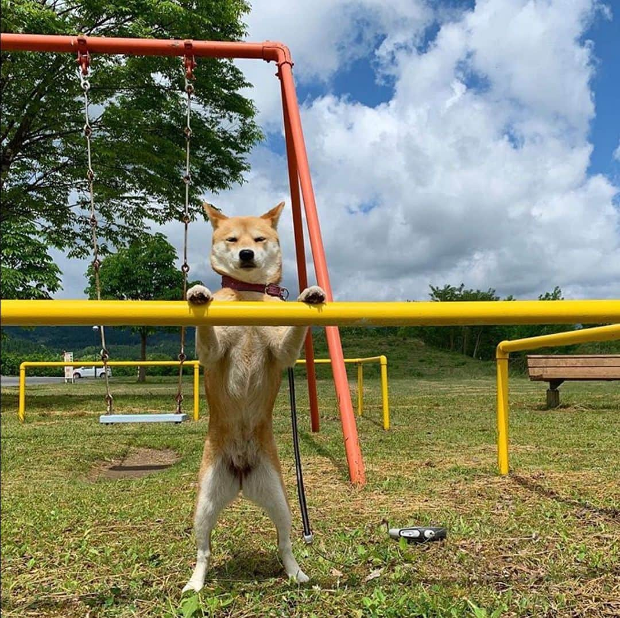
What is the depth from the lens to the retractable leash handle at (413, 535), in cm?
247.9
